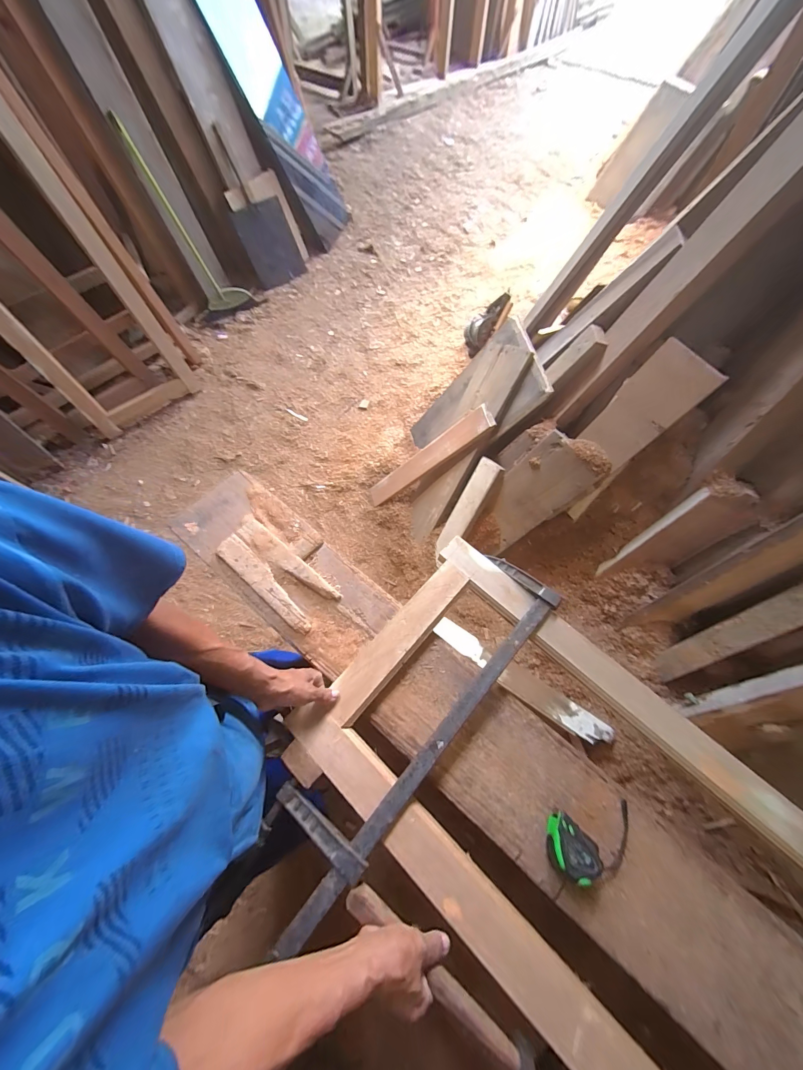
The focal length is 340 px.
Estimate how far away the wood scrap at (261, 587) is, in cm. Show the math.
Endpoints: (222, 541), (311, 630)
Actual span ≈ 25.4 cm
Span in pixels = √((311 − 222)² + (630 − 541)²) = 126 px
Distance = focal length × actual span ÷ span in pixels = 340 × 25.4 ÷ 126 = 68.5 cm
